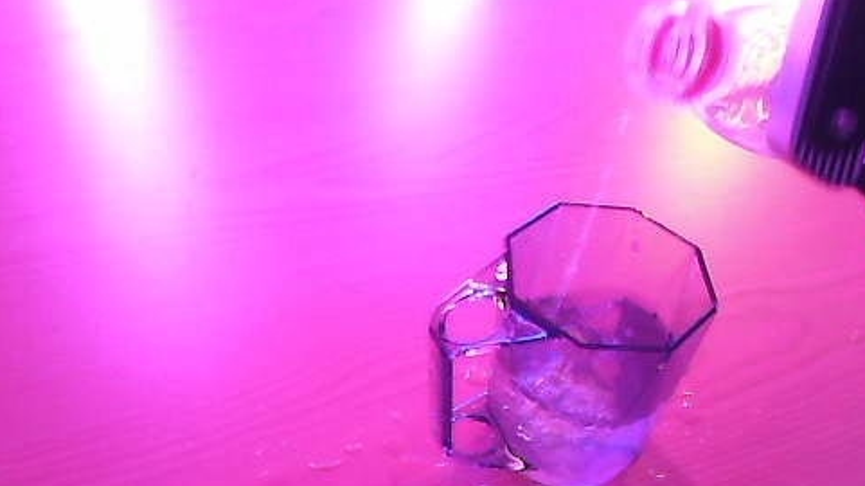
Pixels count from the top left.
1. How wide should I open the fingers to get around the mug (millimetres)? Leave out the unit.
86
2. Give me the longest visible dimension of the mug. (Unit: millimetres) Leave out the unit.
121
